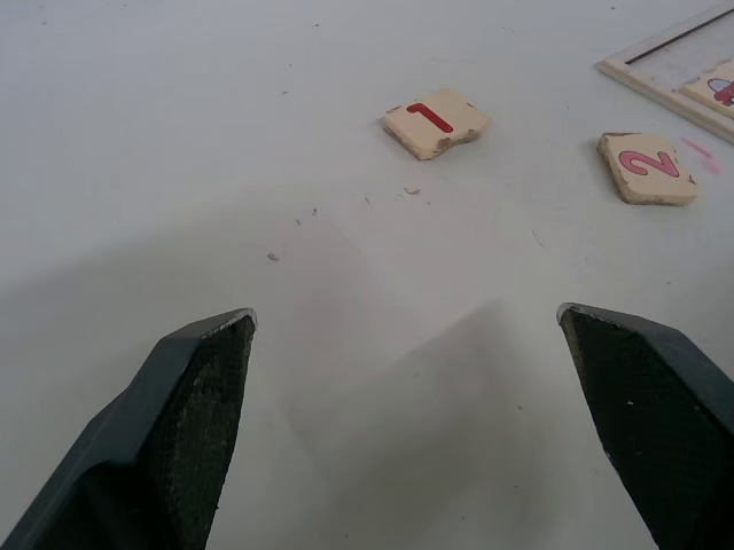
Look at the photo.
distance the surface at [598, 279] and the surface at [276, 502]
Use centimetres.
11.1cm.

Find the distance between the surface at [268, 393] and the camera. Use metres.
0.110m.

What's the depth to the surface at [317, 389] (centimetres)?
11.2cm.

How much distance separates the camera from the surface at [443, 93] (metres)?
0.188m.

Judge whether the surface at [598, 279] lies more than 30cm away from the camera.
No.

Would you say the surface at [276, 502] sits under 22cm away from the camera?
Yes.

